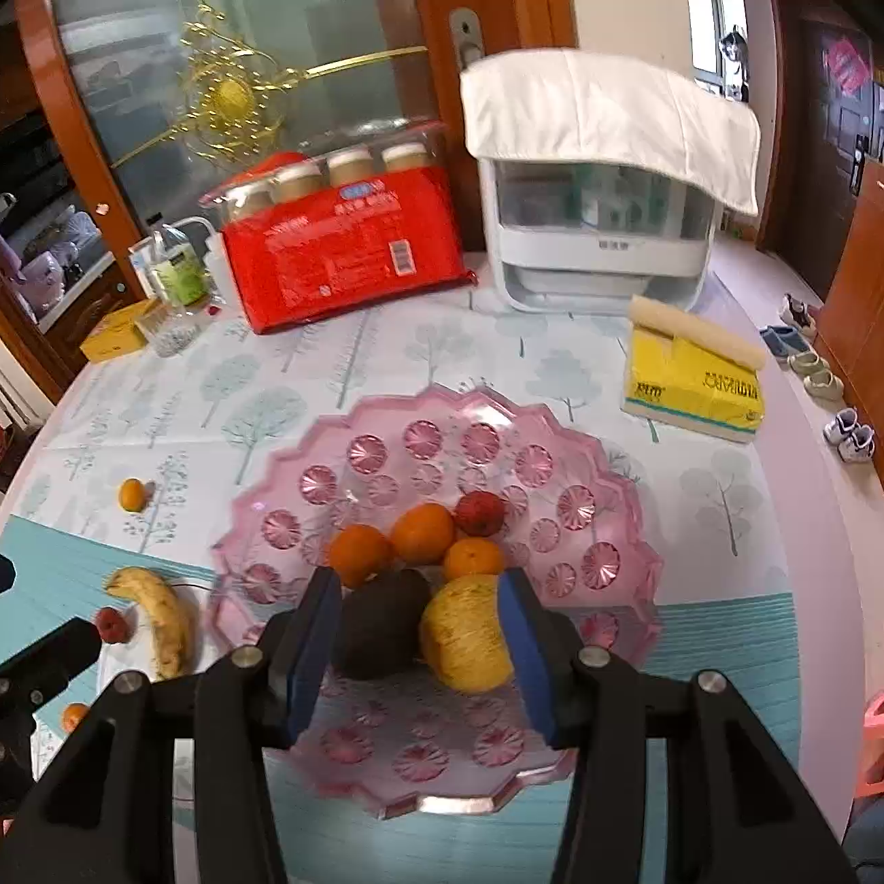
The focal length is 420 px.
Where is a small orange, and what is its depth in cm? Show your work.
Position in the image: (475, 553)
Edges: (443, 561), (502, 553)
Size in pixels = sqrt((502 - 443)**2 + (561 - 553)**2) = 60 px
Actual size ~ 3.8 cm
Distance = focal length * actual size / size in pixels = 420 * 3.8 / 60 = 26.6 cm
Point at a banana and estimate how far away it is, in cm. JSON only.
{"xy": [135, 584], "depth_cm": 29.2}
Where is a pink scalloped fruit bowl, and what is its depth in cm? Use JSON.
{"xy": [403, 744], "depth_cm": 19.6}
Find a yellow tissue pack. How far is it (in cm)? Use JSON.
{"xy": [675, 381], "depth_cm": 29.5}
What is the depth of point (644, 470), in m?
0.310
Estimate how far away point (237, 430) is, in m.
0.417
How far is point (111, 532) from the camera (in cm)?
36.8
